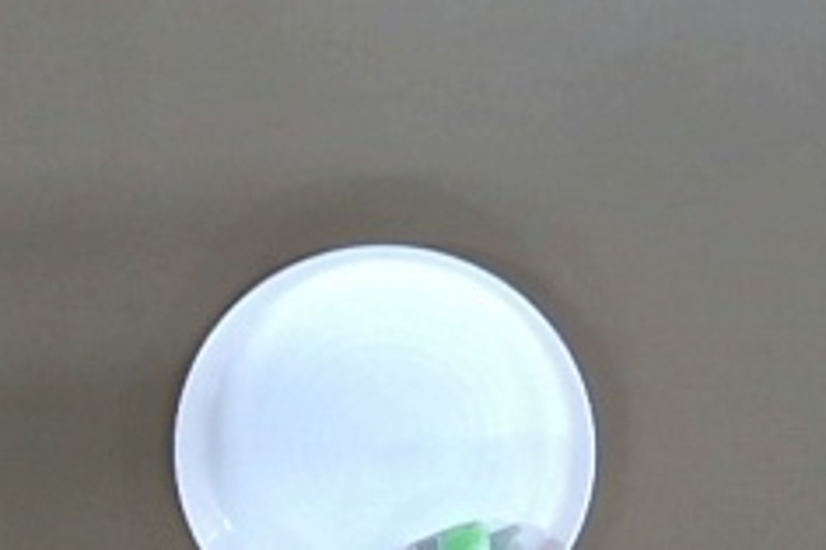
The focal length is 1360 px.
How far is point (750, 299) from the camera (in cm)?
60.4
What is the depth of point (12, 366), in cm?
61.1
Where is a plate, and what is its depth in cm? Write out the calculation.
Pixel: (383, 401)
Opposite edges: (176, 451), (593, 451)
Span in pixels = 593 - 176 = 417 px
True span ≈ 18.4 cm
Depth = focal length · true span / span in pixels = 1360 · 18.4 / 417 = 60.0 cm
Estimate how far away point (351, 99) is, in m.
0.60
